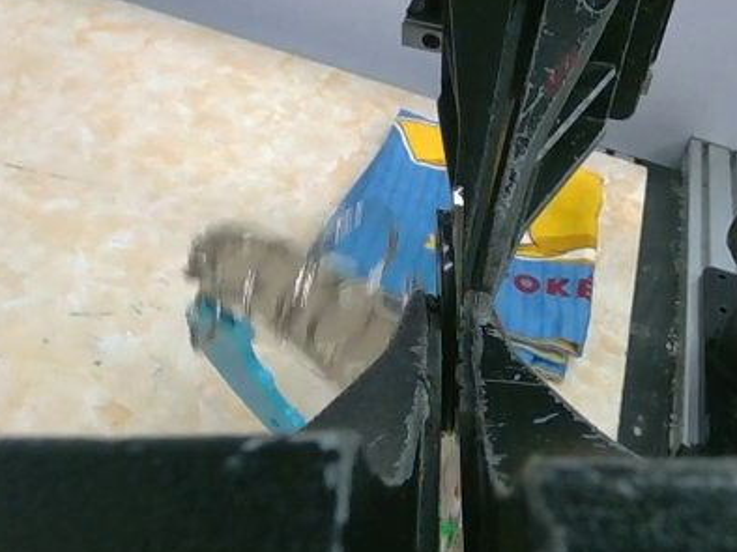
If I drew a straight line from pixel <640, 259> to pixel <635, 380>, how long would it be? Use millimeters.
approximately 137mm

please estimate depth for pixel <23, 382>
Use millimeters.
approximately 431mm

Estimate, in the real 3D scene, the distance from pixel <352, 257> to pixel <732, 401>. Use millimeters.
approximately 268mm

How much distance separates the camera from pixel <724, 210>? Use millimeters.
approximately 638mm

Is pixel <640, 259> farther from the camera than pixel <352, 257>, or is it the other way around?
pixel <640, 259>

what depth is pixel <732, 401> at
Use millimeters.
approximately 460mm

